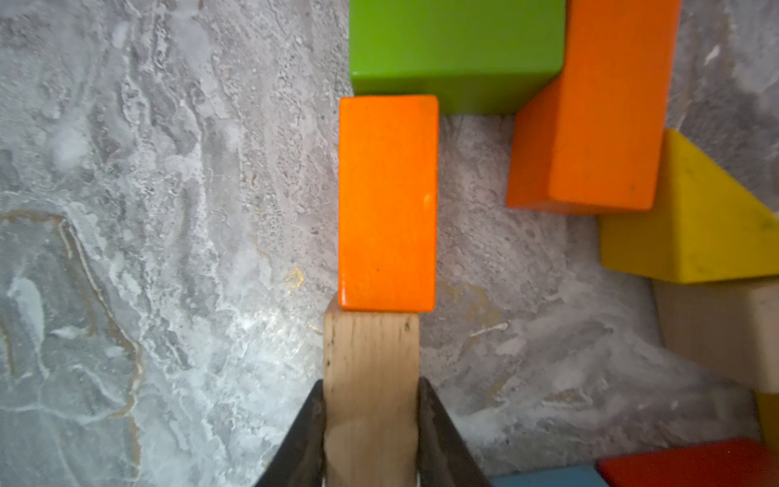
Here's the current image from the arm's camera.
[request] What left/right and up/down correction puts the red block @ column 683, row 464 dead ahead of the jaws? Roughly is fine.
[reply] Adjust 113mm right and 26mm down.
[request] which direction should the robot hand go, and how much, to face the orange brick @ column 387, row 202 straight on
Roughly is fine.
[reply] Shift it 3mm right and 61mm up.
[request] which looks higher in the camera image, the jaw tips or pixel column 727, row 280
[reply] Pixel column 727, row 280 is higher in the camera image.
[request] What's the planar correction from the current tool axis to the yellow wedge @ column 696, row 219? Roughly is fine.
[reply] 88mm right and 59mm up, roughly.
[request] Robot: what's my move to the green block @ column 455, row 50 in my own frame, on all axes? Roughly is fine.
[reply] Head 22mm right, 98mm up and 27mm forward.
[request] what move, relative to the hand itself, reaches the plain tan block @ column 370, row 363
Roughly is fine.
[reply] Move the gripper 2mm left, 21mm up and 6mm back.
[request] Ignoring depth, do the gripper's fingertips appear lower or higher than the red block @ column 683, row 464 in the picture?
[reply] In the picture, the gripper's fingertips appear higher than the red block @ column 683, row 464.
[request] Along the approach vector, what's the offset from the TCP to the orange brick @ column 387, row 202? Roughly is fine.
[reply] Roughly 13mm ahead of the tips.
